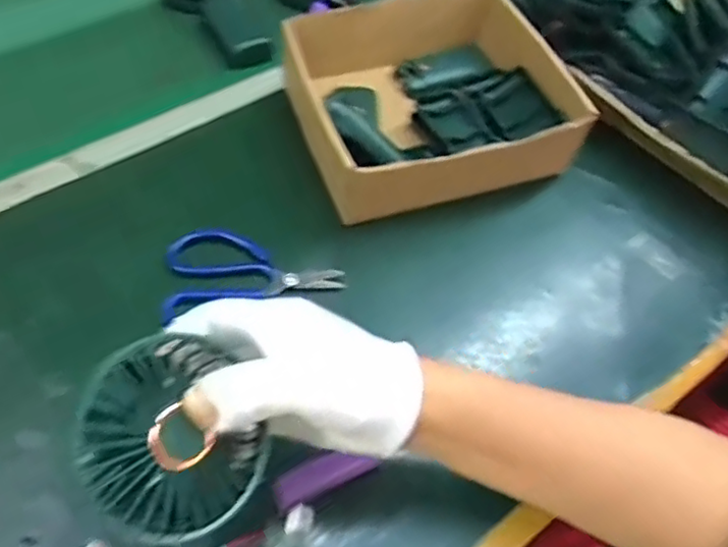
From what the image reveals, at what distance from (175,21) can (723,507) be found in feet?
1.983

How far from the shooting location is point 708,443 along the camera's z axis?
390mm

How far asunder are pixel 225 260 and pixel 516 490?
253 millimetres

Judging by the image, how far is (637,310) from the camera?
1.673 feet

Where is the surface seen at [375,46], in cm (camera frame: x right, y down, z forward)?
(1.0, -20.2, 56.5)

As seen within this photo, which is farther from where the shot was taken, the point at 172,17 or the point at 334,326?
the point at 172,17

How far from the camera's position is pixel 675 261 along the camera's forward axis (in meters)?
0.526

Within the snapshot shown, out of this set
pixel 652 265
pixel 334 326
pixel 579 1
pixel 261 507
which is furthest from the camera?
pixel 579 1

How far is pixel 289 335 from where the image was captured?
1.095 ft

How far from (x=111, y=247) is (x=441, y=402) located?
0.971 ft

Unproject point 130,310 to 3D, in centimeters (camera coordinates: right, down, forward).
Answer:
(-17.7, 2.8, 48.4)

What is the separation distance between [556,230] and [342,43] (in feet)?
0.774

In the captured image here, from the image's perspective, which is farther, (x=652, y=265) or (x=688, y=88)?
(x=688, y=88)

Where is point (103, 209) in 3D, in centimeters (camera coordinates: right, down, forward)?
(-20.3, -5.0, 49.1)

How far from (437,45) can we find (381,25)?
7.1cm

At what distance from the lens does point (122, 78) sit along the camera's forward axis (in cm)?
64.5

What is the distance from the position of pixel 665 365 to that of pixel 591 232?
0.369 feet

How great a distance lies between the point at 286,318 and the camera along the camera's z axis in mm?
339

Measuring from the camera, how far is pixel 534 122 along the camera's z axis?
55.0 cm

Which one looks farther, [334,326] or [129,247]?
[129,247]

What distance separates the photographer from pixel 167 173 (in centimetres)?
50.6

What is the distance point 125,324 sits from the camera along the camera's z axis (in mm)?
479

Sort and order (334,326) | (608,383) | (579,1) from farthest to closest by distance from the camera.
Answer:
(579,1) → (608,383) → (334,326)
